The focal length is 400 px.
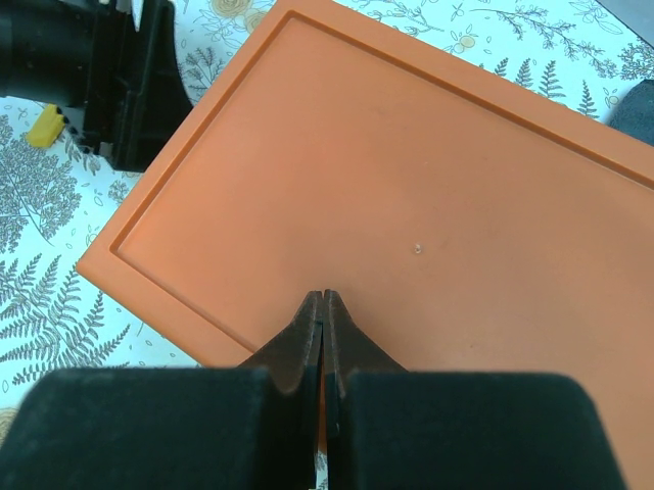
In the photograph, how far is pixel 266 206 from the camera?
16.2cm

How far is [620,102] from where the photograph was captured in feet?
1.009

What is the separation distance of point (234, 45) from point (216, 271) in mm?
283

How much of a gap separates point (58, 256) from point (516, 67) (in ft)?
1.336

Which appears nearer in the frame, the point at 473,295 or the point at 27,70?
the point at 473,295

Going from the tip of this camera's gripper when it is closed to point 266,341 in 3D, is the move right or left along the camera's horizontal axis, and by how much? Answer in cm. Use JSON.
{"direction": "left", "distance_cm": 2.1}

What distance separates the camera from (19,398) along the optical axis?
0.988 ft

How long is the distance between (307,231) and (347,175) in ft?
0.092

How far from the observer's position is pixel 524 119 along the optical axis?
0.513 ft

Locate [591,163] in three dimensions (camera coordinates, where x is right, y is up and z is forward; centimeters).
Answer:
(10.1, 3.3, 15.3)

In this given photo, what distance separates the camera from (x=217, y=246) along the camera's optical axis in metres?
0.159

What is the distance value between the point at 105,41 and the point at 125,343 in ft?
0.680

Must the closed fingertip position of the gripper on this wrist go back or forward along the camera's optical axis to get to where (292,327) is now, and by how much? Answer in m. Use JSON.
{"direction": "back", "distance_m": 0.044}

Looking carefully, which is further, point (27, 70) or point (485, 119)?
point (27, 70)

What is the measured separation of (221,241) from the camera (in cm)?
16.0

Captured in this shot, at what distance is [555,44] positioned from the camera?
329 millimetres

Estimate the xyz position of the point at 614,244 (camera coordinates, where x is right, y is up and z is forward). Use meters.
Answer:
(0.104, 0.002, 0.144)

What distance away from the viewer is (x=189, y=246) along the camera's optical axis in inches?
6.30

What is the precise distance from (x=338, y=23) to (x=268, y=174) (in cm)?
7.5

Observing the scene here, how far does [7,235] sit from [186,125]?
0.882ft

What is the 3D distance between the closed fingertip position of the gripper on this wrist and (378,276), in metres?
0.022

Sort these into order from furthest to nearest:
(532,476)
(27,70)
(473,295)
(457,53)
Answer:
1. (457,53)
2. (27,70)
3. (473,295)
4. (532,476)

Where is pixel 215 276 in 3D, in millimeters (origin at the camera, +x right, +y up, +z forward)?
(-44, -10, 156)

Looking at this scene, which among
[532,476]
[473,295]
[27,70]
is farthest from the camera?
[27,70]

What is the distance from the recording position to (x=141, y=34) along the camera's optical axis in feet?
0.724

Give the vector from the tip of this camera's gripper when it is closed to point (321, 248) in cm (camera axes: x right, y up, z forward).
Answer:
(-0.1, 1.9, 0.5)
